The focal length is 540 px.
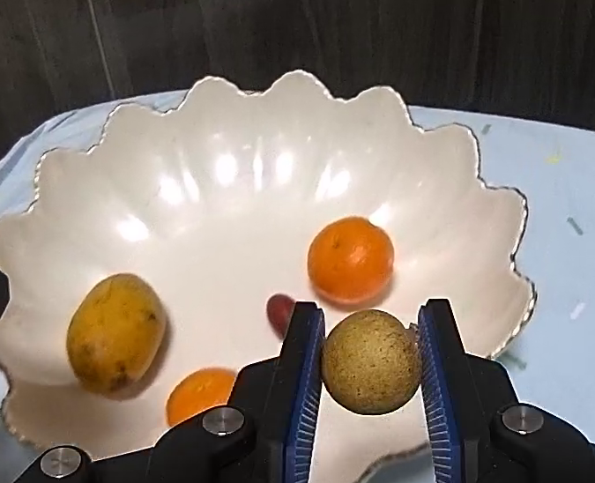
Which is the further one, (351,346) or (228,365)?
(228,365)

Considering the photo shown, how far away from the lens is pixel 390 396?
10.3 centimetres

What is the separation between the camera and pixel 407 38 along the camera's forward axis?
0.589 metres

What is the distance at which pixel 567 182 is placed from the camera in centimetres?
35.2

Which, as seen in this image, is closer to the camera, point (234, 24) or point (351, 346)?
point (351, 346)

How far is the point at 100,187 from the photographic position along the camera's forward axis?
1.091ft

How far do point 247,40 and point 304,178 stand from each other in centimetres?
25.1

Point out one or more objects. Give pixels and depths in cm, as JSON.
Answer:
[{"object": "yellow-brown oval mango", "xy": [115, 344], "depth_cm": 25.0}, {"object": "small round tan fruit", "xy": [371, 361], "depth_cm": 10.1}, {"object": "round orange tangerine", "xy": [351, 260], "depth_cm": 27.6}]

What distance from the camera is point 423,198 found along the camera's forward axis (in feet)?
1.023

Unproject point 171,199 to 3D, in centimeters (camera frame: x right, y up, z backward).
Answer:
(-8.4, 2.6, -35.3)

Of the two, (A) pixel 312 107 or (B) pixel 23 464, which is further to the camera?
(A) pixel 312 107

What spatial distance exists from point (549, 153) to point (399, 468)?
0.265m

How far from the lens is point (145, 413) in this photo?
10.13 inches

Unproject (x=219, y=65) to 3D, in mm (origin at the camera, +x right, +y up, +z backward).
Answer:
(-85, 181, -545)

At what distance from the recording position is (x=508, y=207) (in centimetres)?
25.7

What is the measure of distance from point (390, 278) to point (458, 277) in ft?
0.142

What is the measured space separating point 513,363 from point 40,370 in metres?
0.240

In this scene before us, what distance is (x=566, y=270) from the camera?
0.301 metres
